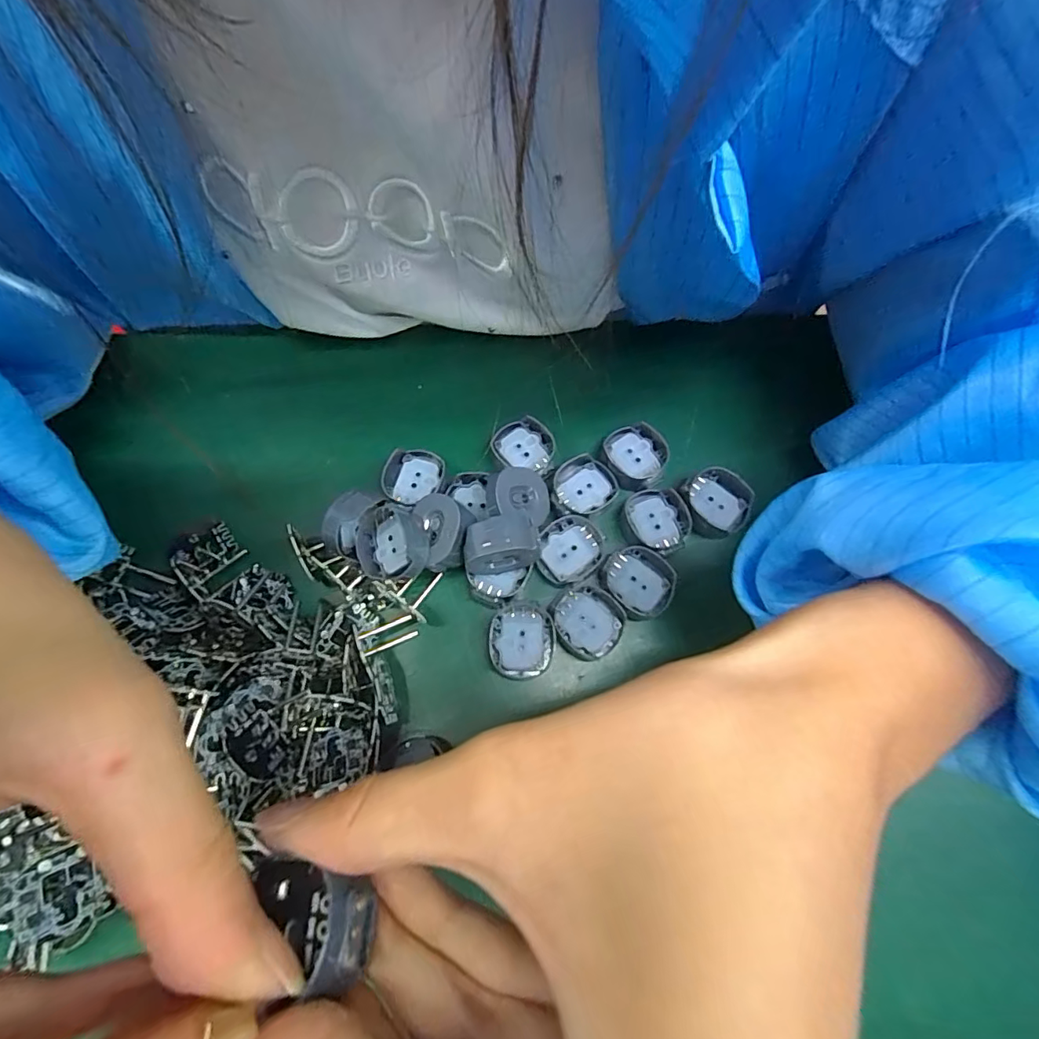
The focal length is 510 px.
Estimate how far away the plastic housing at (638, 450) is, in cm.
22.1
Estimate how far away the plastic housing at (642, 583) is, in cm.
20.3
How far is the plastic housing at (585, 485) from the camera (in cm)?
21.5
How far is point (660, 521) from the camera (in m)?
0.206
